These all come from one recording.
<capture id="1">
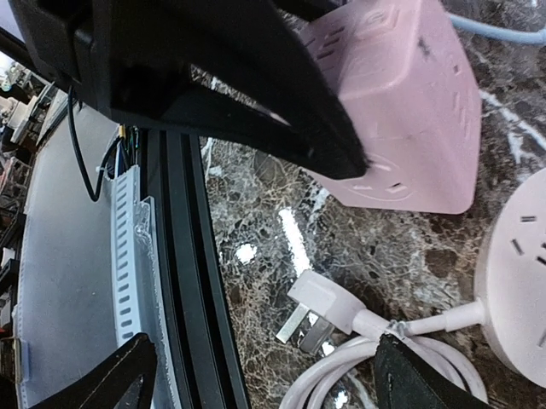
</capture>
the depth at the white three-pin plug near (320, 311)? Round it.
12 cm

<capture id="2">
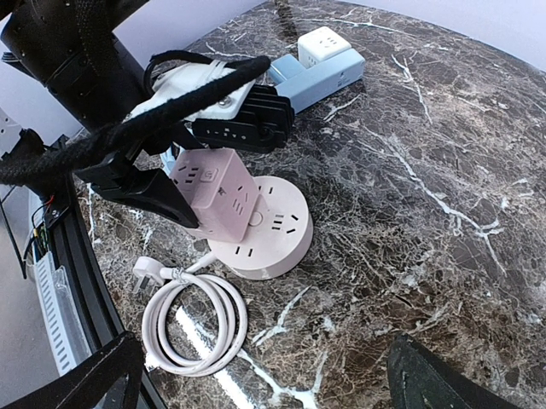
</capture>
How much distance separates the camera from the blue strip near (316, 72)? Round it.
34 cm

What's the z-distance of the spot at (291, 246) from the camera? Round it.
25 cm

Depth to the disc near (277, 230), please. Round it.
26 cm

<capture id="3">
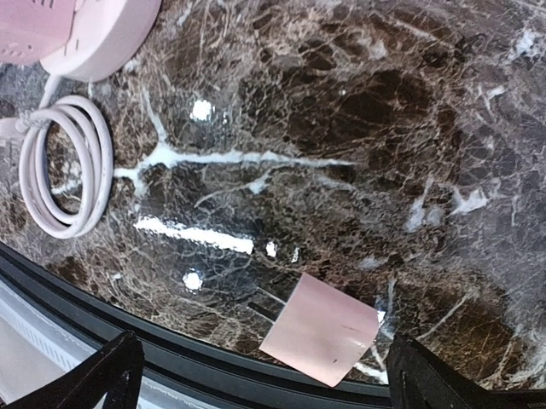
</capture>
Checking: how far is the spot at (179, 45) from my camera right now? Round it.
14 cm

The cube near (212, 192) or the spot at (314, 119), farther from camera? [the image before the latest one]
the spot at (314, 119)

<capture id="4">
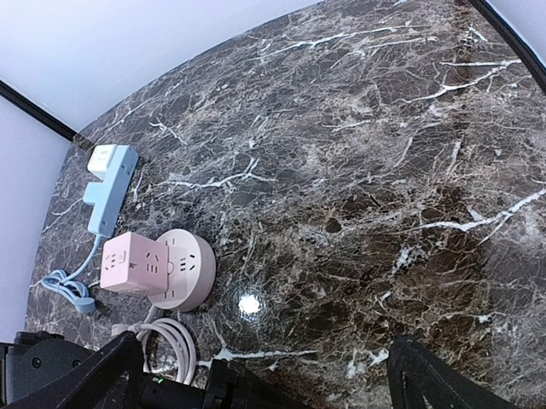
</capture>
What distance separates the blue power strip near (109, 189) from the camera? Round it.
46 cm

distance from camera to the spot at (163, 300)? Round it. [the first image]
21 cm

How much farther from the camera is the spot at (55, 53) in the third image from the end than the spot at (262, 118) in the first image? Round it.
4 cm

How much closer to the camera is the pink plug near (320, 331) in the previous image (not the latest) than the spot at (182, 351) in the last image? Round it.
19 cm

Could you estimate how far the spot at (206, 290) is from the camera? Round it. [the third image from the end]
26 cm

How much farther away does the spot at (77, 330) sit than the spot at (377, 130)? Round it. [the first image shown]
19 cm

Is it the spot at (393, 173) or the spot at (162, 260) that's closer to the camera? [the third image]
the spot at (393, 173)

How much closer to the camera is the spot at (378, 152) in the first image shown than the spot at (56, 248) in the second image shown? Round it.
30 cm

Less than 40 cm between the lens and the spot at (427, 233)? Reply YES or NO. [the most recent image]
YES

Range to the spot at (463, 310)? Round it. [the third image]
12 cm

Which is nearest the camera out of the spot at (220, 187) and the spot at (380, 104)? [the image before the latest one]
the spot at (380, 104)

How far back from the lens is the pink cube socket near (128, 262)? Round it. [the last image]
28 cm

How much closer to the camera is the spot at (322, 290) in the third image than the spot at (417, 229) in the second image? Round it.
13 cm

